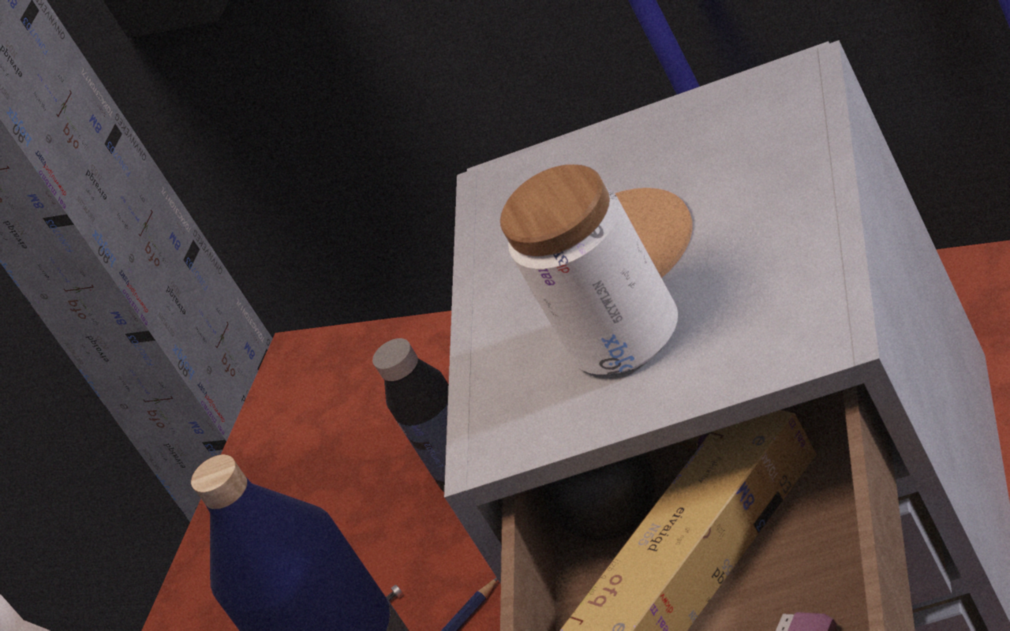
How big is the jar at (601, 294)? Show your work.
Physical size: about 12.7 cm
Opposite edges: (535, 175), (640, 365)
Size in the image = sqrt((640 - 535)^2 + (365 - 175)^2) = 217 px
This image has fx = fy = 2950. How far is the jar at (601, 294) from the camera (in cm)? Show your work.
Depth = focal length * physical size / size in the image = 2950 * 12.7 / 217 = 172.6 cm
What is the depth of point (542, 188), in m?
1.69
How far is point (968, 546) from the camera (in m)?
1.74
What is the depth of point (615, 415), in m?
1.70
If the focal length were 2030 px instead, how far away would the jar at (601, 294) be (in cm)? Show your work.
Depth = focal length * physical size / size in the image = 2030 * 12.7 / 217 = 118.8 cm
